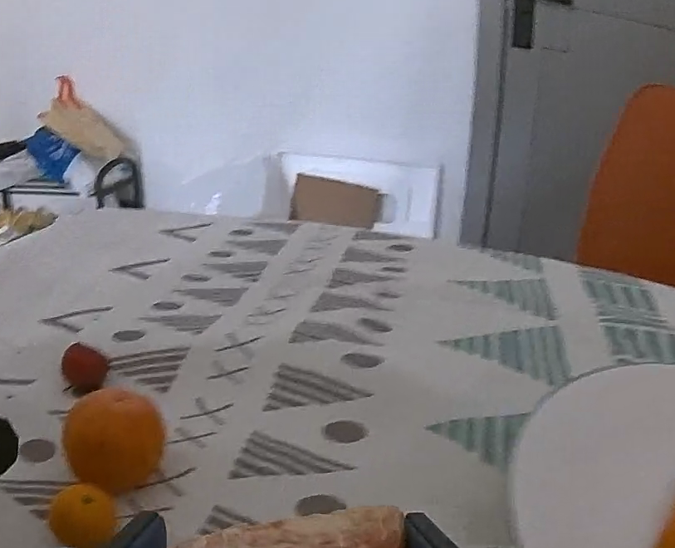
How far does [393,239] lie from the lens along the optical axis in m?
0.488

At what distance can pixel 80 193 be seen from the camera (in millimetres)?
1674

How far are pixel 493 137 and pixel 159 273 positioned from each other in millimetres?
1318

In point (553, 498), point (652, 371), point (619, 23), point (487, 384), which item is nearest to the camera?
point (553, 498)

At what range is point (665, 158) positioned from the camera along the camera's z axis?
618 mm

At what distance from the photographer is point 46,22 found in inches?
69.61

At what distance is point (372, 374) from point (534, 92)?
139.7 cm

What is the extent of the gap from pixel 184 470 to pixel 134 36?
1.782 meters

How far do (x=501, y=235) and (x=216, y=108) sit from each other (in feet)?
2.873

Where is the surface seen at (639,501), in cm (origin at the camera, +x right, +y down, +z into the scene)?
(11.8, 8.2, 20.7)

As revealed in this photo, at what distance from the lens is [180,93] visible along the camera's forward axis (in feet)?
5.755

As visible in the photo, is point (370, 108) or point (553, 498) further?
point (370, 108)

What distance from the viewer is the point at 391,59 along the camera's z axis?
5.158 feet

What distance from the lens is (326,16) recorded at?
157.3 centimetres

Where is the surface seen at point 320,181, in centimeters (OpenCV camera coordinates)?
(-4.3, -25.5, 169.7)

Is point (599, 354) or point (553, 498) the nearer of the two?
point (553, 498)

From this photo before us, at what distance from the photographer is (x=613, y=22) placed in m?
1.367

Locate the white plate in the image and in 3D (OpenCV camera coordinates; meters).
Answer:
[641, 409], at (0.129, 0.052, 0.235)
